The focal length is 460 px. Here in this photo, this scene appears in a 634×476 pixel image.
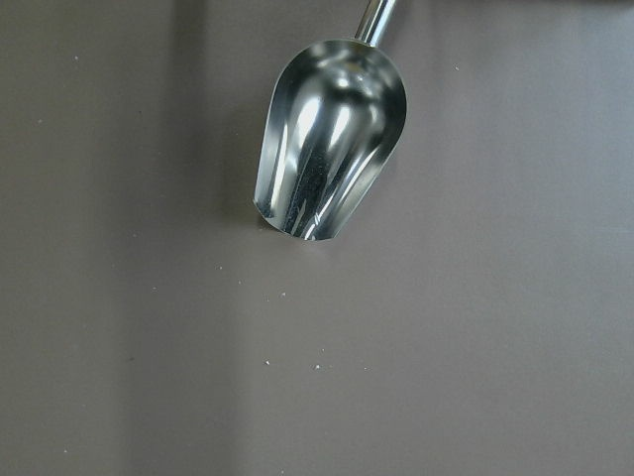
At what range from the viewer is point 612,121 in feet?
1.216

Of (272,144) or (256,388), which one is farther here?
(256,388)

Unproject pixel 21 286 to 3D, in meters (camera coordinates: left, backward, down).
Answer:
(0.231, -0.356, 0.039)

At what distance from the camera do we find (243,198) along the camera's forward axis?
36.1 centimetres

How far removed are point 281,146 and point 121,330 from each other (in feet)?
0.624

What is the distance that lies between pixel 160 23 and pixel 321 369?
300mm

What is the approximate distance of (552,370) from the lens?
1.210 ft

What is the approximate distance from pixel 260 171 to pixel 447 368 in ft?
0.701

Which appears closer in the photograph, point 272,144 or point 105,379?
point 272,144

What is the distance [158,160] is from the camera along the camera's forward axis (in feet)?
1.179

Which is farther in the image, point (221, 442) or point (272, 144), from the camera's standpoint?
point (221, 442)

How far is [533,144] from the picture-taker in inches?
14.51

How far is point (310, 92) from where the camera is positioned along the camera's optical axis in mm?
334

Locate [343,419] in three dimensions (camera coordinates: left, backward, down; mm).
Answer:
(-20, -363, 145)

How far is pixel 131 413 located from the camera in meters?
0.358

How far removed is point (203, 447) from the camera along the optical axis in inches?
14.16

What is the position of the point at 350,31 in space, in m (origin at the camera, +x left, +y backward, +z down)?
(-0.025, -0.365, -0.163)

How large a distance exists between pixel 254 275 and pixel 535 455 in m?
0.269

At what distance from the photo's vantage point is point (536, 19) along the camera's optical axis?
36.9cm

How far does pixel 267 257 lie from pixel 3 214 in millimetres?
208

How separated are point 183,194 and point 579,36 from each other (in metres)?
0.343
